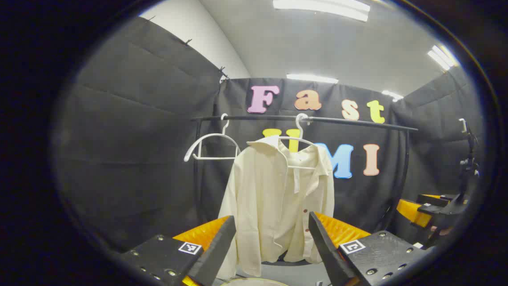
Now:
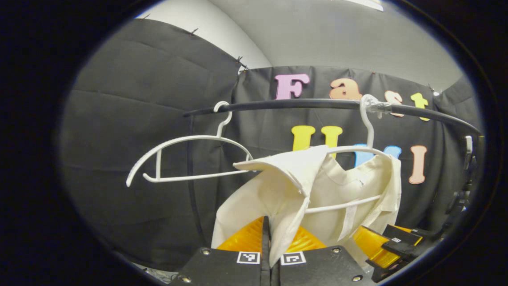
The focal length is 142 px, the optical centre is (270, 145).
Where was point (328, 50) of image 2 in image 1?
[301, 60]
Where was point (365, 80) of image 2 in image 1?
[326, 91]
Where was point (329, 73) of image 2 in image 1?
[296, 85]
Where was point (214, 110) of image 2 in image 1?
[221, 118]
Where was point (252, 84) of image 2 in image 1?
[231, 93]
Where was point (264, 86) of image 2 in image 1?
[241, 95]
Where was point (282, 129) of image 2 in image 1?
[256, 132]
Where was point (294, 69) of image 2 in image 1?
[268, 81]
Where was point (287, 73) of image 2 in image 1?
[261, 84]
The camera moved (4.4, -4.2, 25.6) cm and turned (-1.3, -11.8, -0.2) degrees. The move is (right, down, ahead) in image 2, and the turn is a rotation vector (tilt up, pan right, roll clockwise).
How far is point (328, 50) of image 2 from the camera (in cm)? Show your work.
Same point in image 1: (301, 60)
Lens distortion: too large to triangulate
Estimated depth ≈ 178.4 cm
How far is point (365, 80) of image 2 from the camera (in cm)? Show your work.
Same point in image 1: (326, 91)
Lens distortion: too large to triangulate
Estimated depth ≈ 77.5 cm
